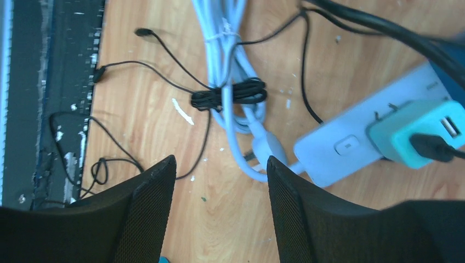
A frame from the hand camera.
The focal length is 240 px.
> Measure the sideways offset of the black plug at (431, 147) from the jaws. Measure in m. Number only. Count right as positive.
0.111
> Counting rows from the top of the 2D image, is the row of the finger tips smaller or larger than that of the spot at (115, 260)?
smaller
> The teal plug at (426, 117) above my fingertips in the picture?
yes
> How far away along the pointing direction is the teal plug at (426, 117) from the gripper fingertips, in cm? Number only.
0.9
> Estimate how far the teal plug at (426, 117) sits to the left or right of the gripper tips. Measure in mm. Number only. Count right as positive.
117
